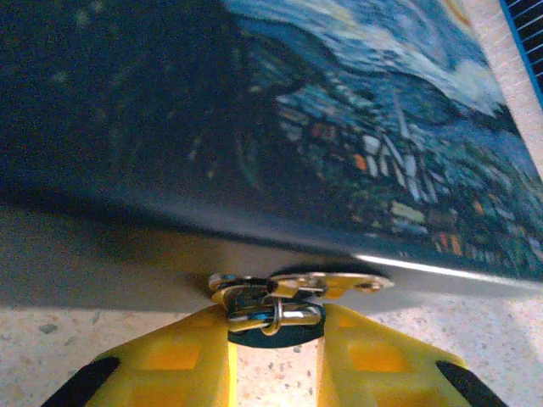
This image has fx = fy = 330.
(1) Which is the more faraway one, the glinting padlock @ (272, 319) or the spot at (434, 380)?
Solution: The farther one is the glinting padlock @ (272, 319).
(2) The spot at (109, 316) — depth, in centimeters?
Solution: About 10.6 cm from the camera.
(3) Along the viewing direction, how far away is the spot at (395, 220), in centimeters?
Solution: 7.1 cm.
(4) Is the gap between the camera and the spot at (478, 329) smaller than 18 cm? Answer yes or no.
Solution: no
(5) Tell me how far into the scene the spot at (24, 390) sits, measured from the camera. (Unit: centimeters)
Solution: Its depth is about 9.1 cm.
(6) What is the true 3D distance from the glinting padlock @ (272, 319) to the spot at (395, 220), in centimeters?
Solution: It's about 3.7 cm.
